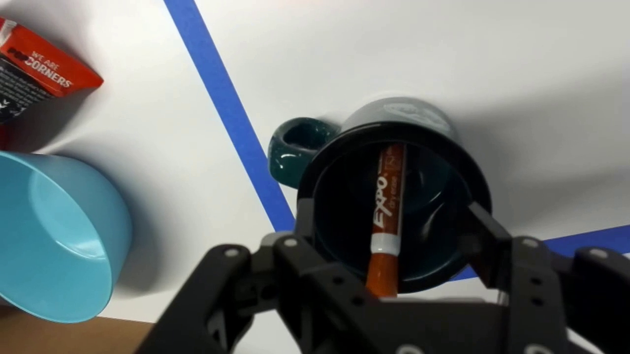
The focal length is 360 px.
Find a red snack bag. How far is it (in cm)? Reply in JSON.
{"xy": [49, 64], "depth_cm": 28.1}
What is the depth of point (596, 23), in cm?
21.3
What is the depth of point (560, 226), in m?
0.268
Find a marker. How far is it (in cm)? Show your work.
Pixel: (391, 196)
Opposite edges: (373, 220), (402, 221)
Span in the image = √((402 - 373)² + (221 - 220)²) = 29 px
True span ≈ 1.7 cm
Depth = focal length · true span / span in the image = 360 · 1.7 / 29 = 21.1 cm
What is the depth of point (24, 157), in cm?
28.5
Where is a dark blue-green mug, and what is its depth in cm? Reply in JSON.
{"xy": [443, 271], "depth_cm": 20.2}
